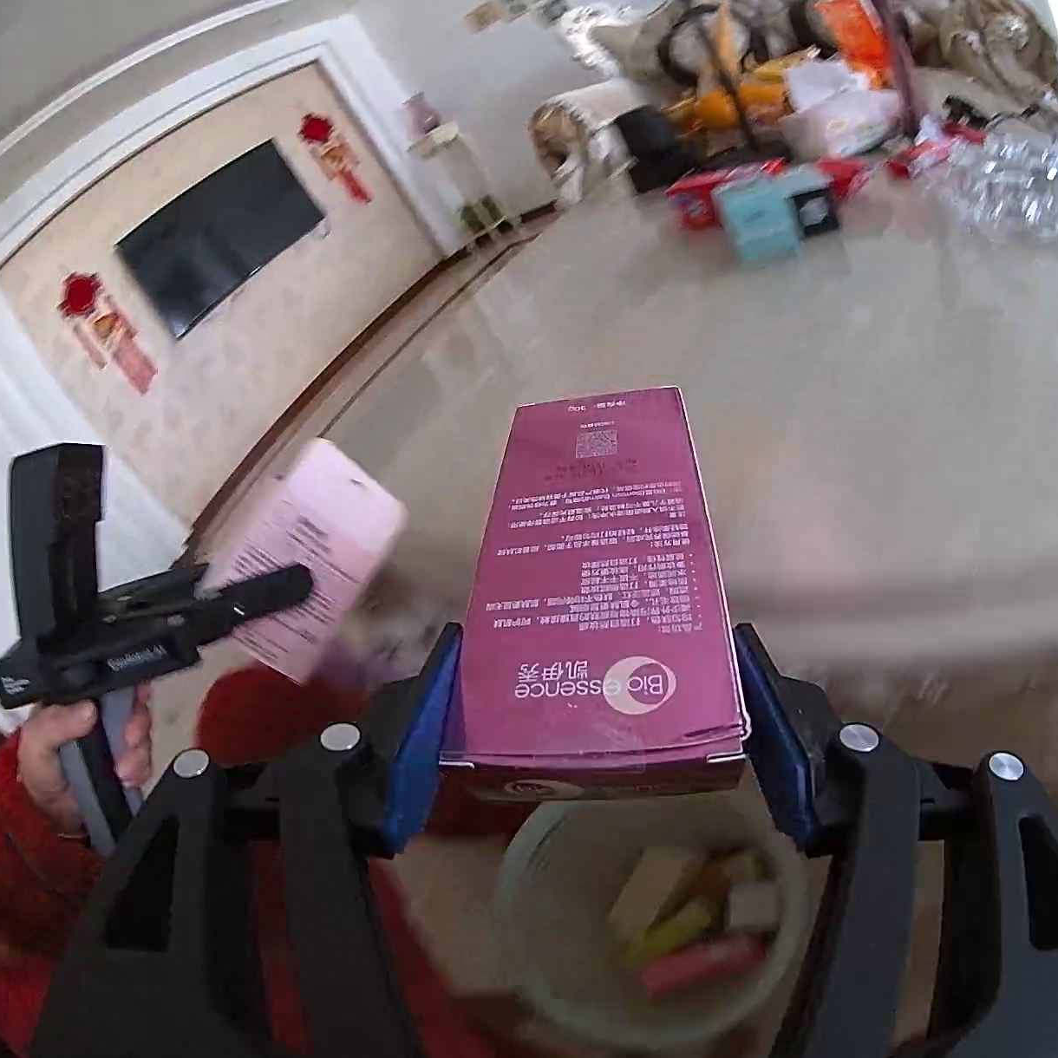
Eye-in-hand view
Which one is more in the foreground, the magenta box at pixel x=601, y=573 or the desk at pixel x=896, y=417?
magenta box
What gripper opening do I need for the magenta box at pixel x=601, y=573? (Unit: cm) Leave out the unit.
5.4
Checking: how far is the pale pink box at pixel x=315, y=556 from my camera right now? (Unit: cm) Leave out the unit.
21.1
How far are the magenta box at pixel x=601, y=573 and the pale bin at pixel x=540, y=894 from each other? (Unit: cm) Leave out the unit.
42.1
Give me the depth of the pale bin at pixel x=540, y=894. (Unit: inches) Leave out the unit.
14.5
